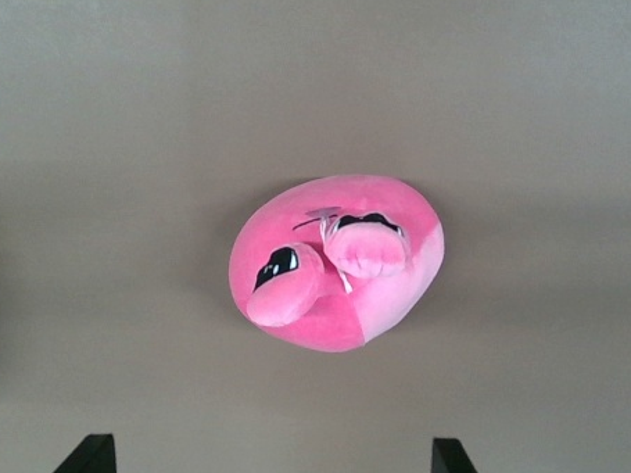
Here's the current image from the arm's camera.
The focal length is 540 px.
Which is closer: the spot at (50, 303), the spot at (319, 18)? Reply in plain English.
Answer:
In this photo, of the spot at (50, 303) and the spot at (319, 18), the one closer to the camera is the spot at (319, 18).
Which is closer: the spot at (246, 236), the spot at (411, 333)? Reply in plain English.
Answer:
In this photo, of the spot at (246, 236) and the spot at (411, 333), the one closer to the camera is the spot at (246, 236).
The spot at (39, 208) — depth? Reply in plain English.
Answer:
The spot at (39, 208) sits 20.9 inches from the camera.
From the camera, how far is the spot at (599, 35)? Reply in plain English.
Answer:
The range from the camera to the spot at (599, 35) is 18.8 inches.
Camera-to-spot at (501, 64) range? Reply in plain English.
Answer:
The camera sees the spot at (501, 64) at a depth of 19.1 inches.
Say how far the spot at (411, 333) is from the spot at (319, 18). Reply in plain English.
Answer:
Taking depth into account, the spot at (411, 333) and the spot at (319, 18) are 12.6 inches apart.
